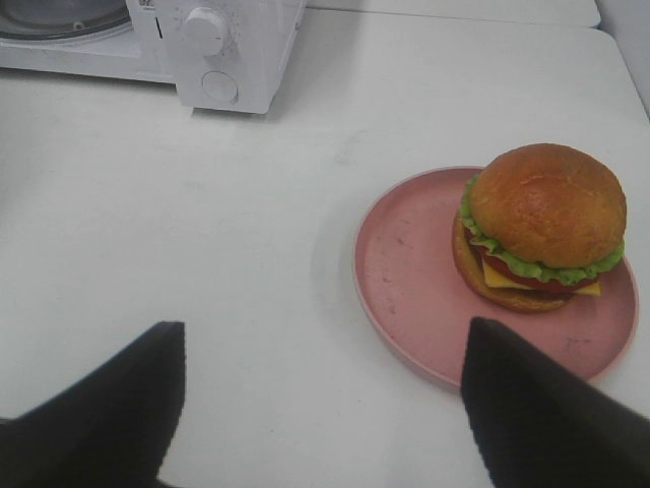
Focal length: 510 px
### Give me the range from the camera to the pink plate at x=406, y=286.
Approx. 40.7 centimeters.

### How far from the camera would you say the point at x=523, y=369 is?
Approx. 9.2 centimeters.

### Could you work out the distance between the burger at x=543, y=223 and the pink plate at x=406, y=286?
Approx. 11.6 centimeters.

### Which sits in front relative to the camera, the point at x=432, y=163 or the burger at x=543, y=223?
The burger at x=543, y=223.

### depth of the point at x=525, y=362
Approx. 9.5 centimeters.

